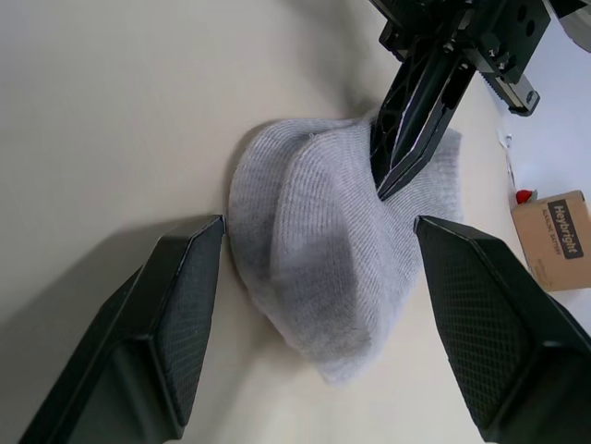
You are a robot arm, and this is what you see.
the spot at pixel [493, 25] camera depth - 14.0 cm
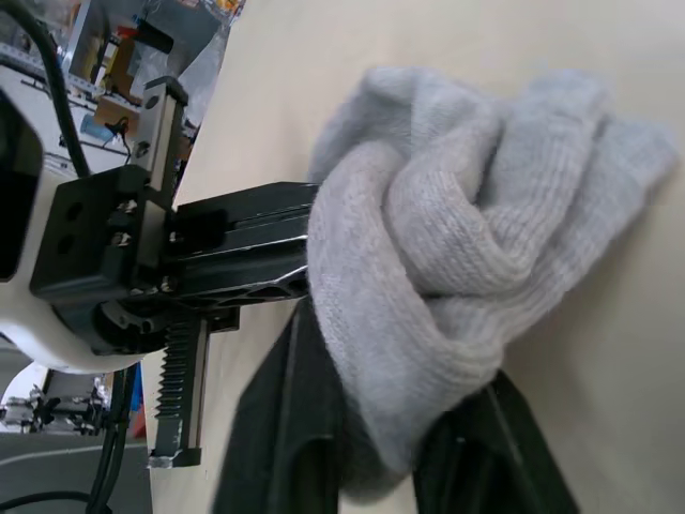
the spot at pixel [552, 172] camera depth - 6.8 cm
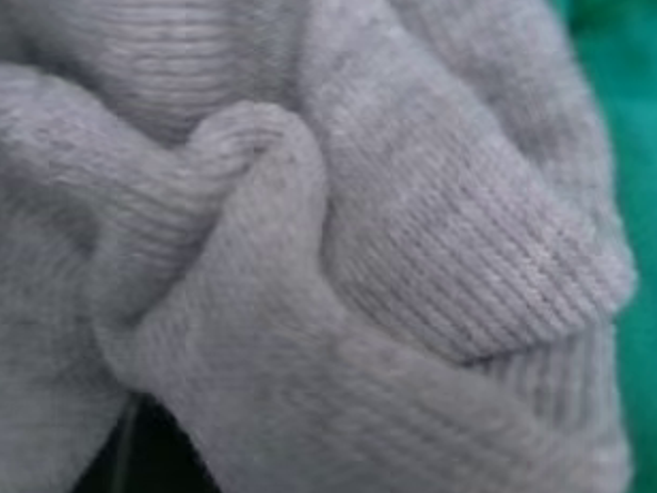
the spot at pixel [602, 293] camera depth - 7.0 cm
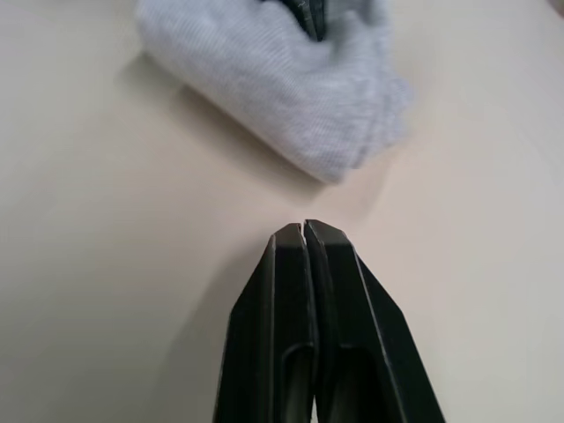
the spot at pixel [206, 142] camera depth - 11.2 cm
